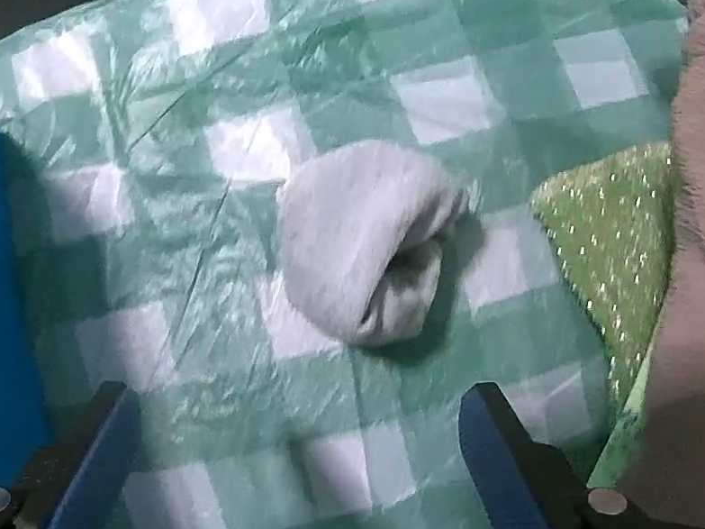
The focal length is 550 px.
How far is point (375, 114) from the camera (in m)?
0.192
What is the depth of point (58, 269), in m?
0.192
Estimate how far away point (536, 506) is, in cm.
7.4
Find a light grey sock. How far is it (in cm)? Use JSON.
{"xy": [367, 215], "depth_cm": 14.4}
